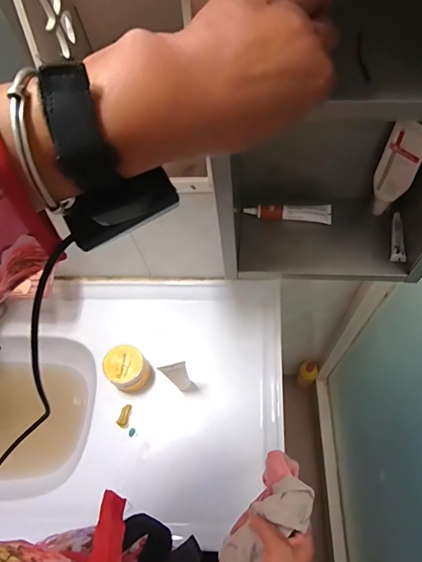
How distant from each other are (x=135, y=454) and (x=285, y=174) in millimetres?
500

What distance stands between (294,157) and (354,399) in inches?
30.38

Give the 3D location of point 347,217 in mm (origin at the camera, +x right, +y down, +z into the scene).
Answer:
(185, -86, 514)

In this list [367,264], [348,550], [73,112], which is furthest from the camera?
[348,550]

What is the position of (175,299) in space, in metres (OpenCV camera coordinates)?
(-0.070, 0.039, 0.773)

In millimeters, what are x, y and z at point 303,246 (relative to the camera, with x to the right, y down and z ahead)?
(123, -46, 502)

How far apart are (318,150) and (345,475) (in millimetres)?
941

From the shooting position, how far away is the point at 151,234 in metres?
0.743

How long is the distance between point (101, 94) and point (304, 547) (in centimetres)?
46.1

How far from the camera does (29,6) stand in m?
0.291

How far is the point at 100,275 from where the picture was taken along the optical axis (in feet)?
2.529

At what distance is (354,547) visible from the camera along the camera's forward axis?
95.5cm

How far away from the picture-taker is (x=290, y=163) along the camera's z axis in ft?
1.614

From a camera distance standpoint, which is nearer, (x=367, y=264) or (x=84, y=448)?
(x=367, y=264)

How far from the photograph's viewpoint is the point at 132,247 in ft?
2.467

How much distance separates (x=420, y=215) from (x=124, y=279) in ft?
1.757

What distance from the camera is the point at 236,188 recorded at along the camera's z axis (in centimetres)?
51.3

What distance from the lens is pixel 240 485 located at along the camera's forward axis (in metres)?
0.605

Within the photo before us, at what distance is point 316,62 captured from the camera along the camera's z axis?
206 mm

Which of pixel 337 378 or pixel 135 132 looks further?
pixel 337 378

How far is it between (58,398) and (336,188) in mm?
691

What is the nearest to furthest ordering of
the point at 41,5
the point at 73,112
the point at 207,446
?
the point at 73,112 < the point at 41,5 < the point at 207,446

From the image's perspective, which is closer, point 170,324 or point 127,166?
point 127,166
